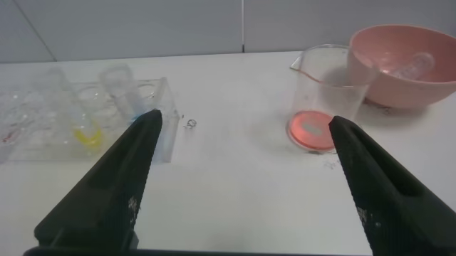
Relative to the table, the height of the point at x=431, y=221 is 17 cm.
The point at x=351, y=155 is 16 cm above the table.
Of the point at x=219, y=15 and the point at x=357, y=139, the point at x=357, y=139 is higher.
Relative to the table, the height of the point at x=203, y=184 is 0 cm.
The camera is 24 cm above the table.
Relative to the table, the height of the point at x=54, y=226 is 18 cm.
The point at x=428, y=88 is 7 cm above the table.
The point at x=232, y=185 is 0 cm above the table.
